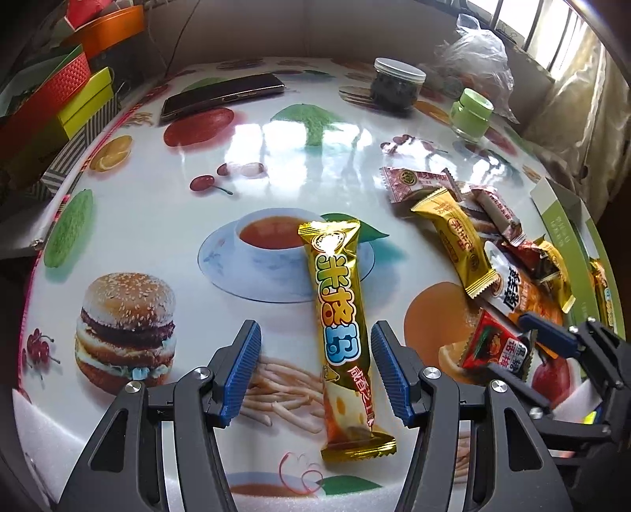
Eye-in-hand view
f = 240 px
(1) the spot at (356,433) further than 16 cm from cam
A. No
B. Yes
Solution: A.
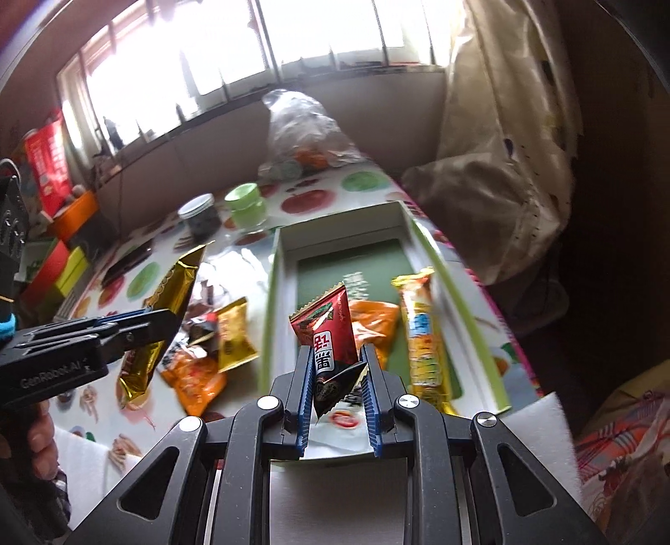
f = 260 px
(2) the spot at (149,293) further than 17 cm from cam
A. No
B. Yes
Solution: B.
